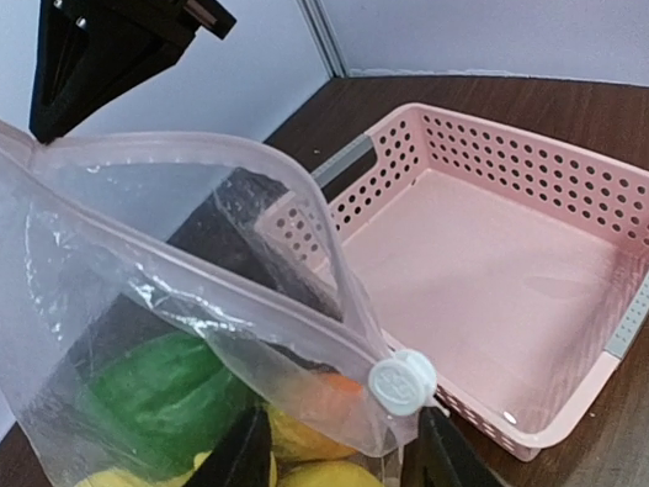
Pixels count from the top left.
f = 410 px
Q: Should the jaws be shifted right to match up with the basket at (510, 253)? (yes/no)
A: yes
Q: How far is the basket at (510, 253) in front of your fingers, counting only the gripper's forward direction?
A: 23.1 centimetres
